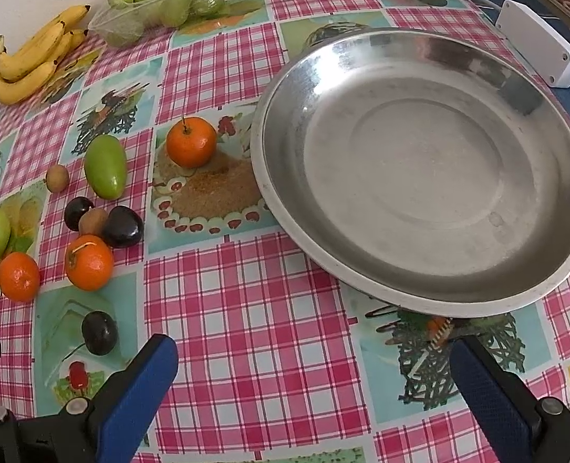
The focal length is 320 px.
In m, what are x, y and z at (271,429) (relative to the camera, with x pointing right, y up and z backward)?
(-0.009, -0.101, -0.143)

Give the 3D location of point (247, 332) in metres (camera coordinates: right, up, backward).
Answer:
(-0.021, -0.055, -0.168)

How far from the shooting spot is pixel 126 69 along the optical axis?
304mm

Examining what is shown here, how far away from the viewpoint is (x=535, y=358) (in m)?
0.131

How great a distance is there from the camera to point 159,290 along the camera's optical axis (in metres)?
0.187

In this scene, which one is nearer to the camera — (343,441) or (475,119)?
(343,441)

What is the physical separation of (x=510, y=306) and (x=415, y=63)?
20.5 centimetres

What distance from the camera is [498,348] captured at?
0.459 ft

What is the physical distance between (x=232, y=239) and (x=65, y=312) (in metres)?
0.141

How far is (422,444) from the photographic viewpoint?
4.93 inches

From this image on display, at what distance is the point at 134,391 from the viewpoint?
7.4 cm

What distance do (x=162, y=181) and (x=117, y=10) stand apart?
0.319 metres

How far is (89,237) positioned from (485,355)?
220 mm

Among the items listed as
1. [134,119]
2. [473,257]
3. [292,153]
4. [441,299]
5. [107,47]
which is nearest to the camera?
[441,299]

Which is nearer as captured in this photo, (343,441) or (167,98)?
(343,441)

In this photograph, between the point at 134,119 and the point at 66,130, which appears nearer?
the point at 134,119

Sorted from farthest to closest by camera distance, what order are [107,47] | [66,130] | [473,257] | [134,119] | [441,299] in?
1. [107,47]
2. [66,130]
3. [134,119]
4. [473,257]
5. [441,299]

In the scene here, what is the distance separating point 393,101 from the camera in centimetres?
22.3

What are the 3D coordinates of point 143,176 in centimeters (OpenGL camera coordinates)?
(-11.0, 4.3, -23.0)

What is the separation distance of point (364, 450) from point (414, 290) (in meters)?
0.086

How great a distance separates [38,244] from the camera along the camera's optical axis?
0.224 metres

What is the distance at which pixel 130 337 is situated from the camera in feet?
0.581

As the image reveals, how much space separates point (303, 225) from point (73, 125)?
11.52 inches
